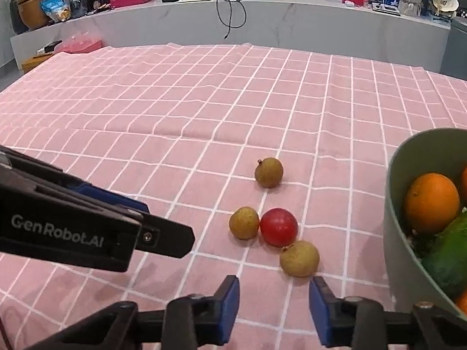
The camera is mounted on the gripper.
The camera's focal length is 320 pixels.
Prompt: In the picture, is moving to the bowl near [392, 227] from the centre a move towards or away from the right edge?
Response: Towards

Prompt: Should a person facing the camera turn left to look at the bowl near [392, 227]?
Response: Yes

